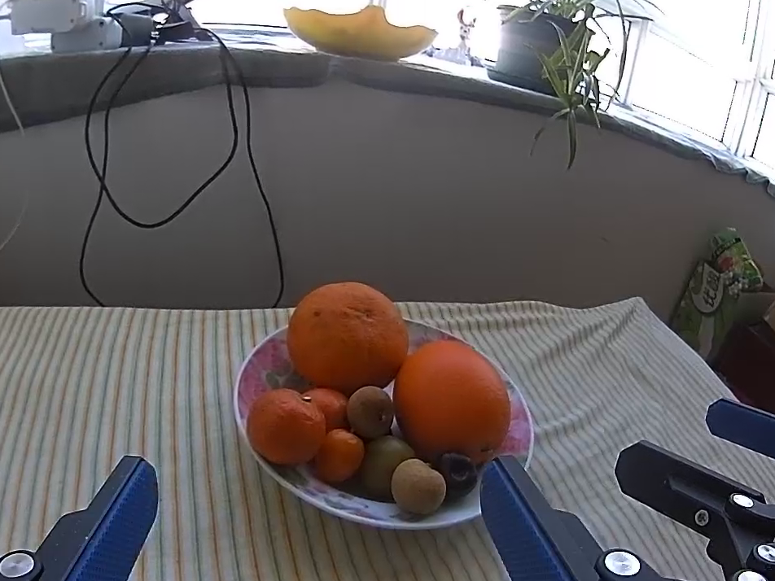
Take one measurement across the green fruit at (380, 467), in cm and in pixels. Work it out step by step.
Real span ≈ 3.2 cm
Edges: (367, 492), (397, 437)
Apparent span = √((397 − 367)² + (492 − 437)²) = 63 px
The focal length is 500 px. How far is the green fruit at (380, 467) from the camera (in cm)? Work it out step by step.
Depth = focal length × real span ÷ apparent span = 500 × 3.2 ÷ 63 = 25.4 cm
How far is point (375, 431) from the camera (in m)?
0.254
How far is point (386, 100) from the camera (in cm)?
50.3
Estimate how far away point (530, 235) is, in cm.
63.3
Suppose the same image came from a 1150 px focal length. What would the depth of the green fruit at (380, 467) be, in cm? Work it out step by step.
Depth = focal length × real span ÷ apparent span = 1150 × 3.2 ÷ 63 = 58.4 cm
